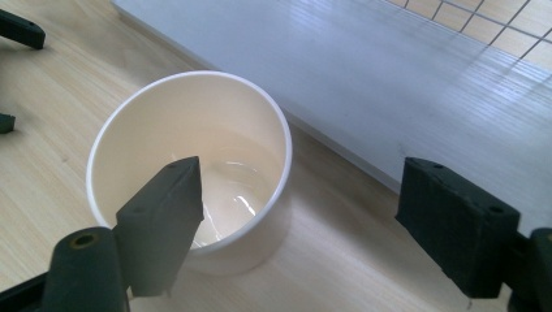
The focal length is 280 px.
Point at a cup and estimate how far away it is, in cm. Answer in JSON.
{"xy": [202, 113], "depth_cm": 16.4}
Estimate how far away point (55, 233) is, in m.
0.190
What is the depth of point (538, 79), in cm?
21.4
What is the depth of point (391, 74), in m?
0.219
